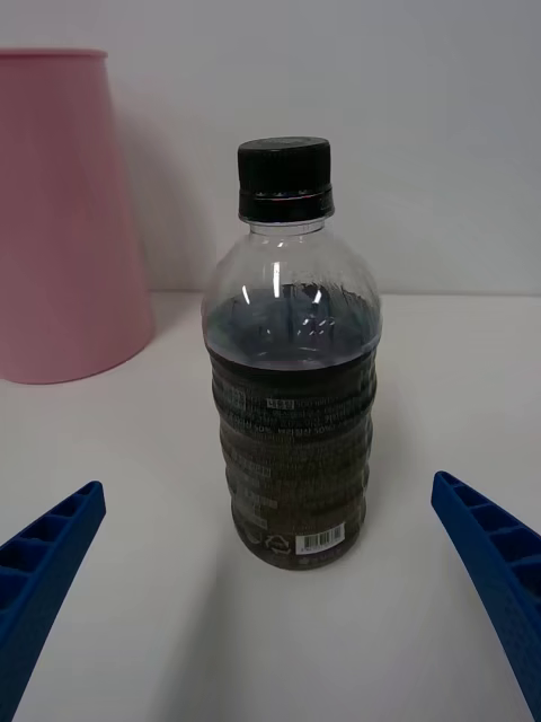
* **distance camera to point (x=493, y=398):** 313 mm
* **point (x=386, y=37) camera range:** 351 mm
* **point (x=251, y=91) camera distance:** 385 mm
* **point (x=28, y=478) distance to camera:** 275 mm
* **greater camera distance (point (x=229, y=480), point (x=200, y=27)):** Point (x=200, y=27)
* **depth reading for point (x=386, y=597):** 199 mm
